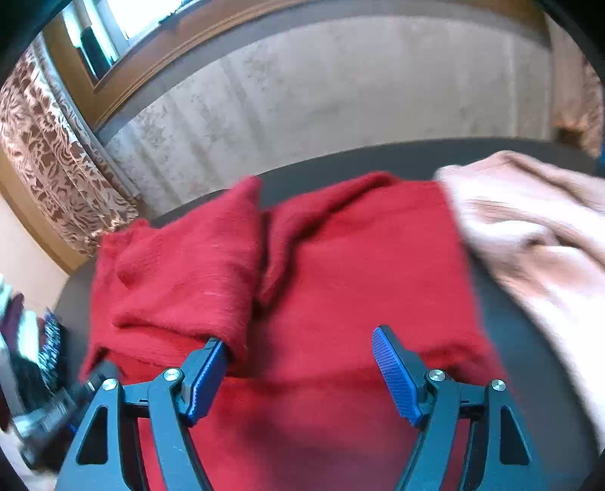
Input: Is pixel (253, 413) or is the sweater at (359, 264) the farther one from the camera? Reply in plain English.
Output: In this photo, of pixel (253, 413) and the sweater at (359, 264), the more distant one is the sweater at (359, 264).
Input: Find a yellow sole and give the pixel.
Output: I can't find the yellow sole in this picture.
